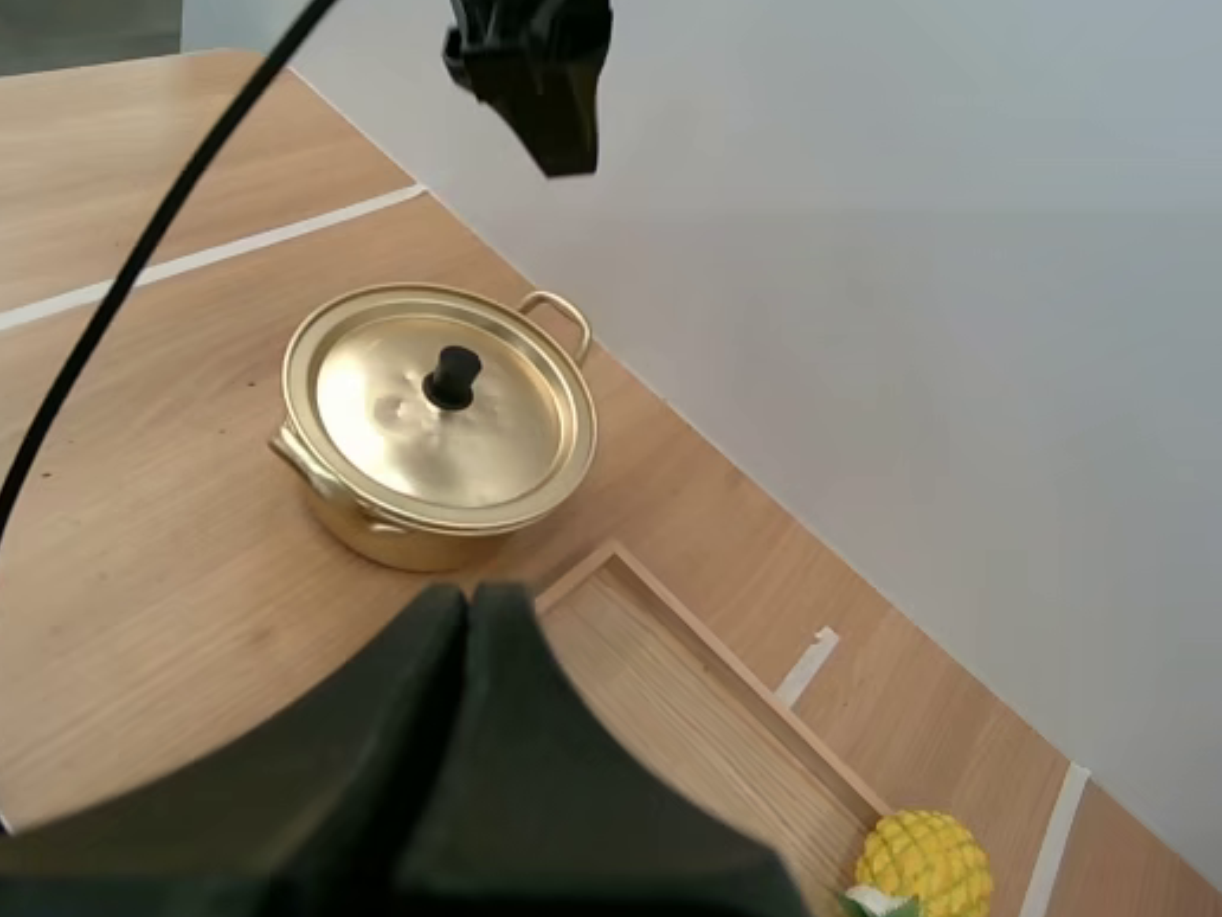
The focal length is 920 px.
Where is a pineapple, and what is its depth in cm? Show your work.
Location: (922, 868)
Edge pixels: (856, 869), (988, 869)
Apparent size = 988 − 856 = 132 px
True size ≈ 5.9 cm
Depth = focal length × true size / apparent size = 920 × 5.9 / 132 = 41.1 cm
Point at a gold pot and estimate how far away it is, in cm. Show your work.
Location: (439, 430)
Edge pixels: (280, 427), (595, 427)
Apparent size = 595 − 280 = 315 px
True size ≈ 16.8 cm
Depth = focal length × true size / apparent size = 920 × 16.8 / 315 = 49.1 cm
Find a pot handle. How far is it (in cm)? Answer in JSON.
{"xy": [564, 306], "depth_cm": 55.0}
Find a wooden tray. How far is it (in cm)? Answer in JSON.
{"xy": [654, 674], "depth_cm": 49.2}
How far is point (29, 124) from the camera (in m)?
0.628
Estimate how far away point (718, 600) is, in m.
0.553
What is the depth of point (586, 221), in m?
0.650
